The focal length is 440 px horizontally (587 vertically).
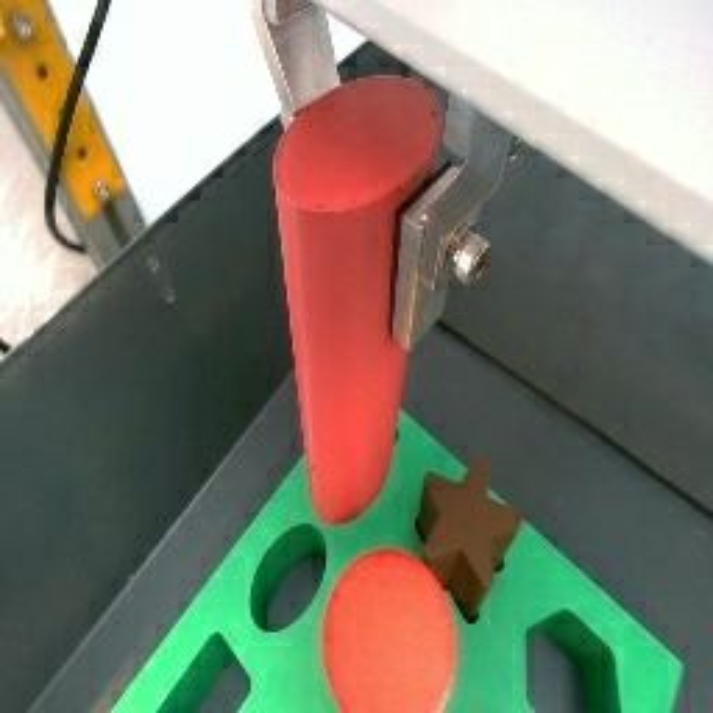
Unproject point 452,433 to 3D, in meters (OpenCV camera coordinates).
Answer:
(0.087, 0.048, 0.363)

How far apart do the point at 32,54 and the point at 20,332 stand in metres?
0.153

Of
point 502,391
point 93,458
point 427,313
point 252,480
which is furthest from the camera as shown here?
point 502,391

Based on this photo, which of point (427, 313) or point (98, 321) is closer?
point (427, 313)

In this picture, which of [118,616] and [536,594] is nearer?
[536,594]

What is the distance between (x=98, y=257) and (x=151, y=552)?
0.171 m

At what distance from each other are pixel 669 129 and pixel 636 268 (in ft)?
1.031

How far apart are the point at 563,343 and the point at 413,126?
0.291 meters

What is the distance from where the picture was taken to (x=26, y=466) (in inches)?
10.05

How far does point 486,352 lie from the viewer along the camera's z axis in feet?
1.281

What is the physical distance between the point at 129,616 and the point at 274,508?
0.128 m

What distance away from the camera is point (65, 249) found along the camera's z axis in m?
0.324

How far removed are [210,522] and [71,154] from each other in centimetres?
21.6

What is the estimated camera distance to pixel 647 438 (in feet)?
1.083

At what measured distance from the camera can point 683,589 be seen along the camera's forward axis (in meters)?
0.299

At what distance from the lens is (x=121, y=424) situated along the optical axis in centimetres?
29.3

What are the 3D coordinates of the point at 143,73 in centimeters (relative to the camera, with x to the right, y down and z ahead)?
(-15.4, -16.0, 32.4)

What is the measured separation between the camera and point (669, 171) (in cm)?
6.3

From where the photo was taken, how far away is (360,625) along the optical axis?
16.2 centimetres

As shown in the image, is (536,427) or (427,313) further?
(536,427)

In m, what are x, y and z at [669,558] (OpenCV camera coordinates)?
(0.230, 0.109, 0.308)

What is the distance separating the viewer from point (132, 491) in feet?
1.013

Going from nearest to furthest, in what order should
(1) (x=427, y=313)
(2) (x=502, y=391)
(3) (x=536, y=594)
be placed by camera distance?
(1) (x=427, y=313)
(3) (x=536, y=594)
(2) (x=502, y=391)
